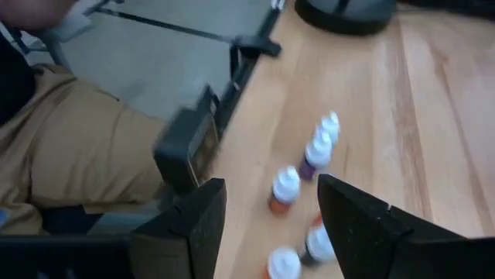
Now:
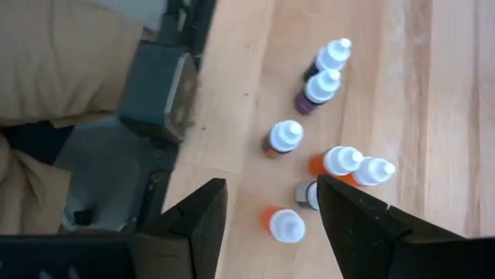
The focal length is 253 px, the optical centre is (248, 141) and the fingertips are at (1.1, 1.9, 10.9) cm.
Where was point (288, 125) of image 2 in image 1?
[288, 169]
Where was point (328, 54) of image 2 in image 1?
[322, 126]
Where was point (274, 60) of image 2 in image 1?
[283, 138]
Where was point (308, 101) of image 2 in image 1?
[309, 165]
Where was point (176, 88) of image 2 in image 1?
[200, 136]
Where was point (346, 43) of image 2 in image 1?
[334, 117]
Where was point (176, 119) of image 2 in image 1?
[197, 166]
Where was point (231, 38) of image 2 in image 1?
[249, 121]
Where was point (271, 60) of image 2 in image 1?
[281, 138]
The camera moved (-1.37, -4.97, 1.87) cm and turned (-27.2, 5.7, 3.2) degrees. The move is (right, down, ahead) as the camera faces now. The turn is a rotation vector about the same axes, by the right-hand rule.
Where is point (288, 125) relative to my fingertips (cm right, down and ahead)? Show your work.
Match in image 1: (288, 169)
Lens distortion: small
With the camera's turn undone = (288, 169) rotated by (27.2, -5.7, -3.2) degrees = (262, 43)
Parallax in y = 43 − 125 = -82 px
Pixels from centre = 43 − 141 = -98 px
Depth = (focal length × move down − pixels from centre × move ahead) ÷ parallax = (253 × (-4.97) − (-98) × 1.87) ÷ (-82) = (-1257.41 − (-183.26)) ÷ (-82) = -1074.15 ÷ (-82) = 13.1 cm
Right of the camera = (x − centre x) × depth ÷ focal length = (288 − 248) × 13.1 ÷ 253 = 2.1 cm
Down from the camera = (y − centre y) × depth ÷ focal length = (125 − 141) × 13.1 ÷ 253 = -0.8 cm
Offset = (right, down, depth) − fingertips = (2.1, -0.8, 13.1) − (1.1, 1.9, 10.9) = (1.0, -2.7, 2.2) cm
If I closed now, would that point be between the fingertips? no
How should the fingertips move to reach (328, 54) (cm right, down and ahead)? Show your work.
Match in image 1: (322, 126)
Lens distortion: small
With the camera's turn undone = (322, 126) rotated by (27.2, -5.7, -3.2) degrees = (300, -11)
Parallax in y = -11 − 54 = -65 px
Pixels from centre = -11 − 141 = -152 px
Depth = (focal length × move down − pixels from centre × move ahead) ÷ parallax = (253 × (-4.97) − (-152) × 1.87) ÷ (-65) = (-1257.41 − (-284.24)) ÷ (-65) = -973.17 ÷ (-65) = 15.0 cm
Right of the camera = (x − centre x) × depth ÷ focal length = (328 − 248) × 15.0 ÷ 253 = 4.7 cm
Down from the camera = (y − centre y) × depth ÷ focal length = (54 − 141) × 15.0 ÷ 253 = -5.2 cm
Offset = (right, down, depth) − fingertips = (4.7, -5.2, 15.0) − (1.1, 1.9, 10.9) = (3.6, -7.1, 4.1) cm
If I closed now, would that point be between the fingertips? no
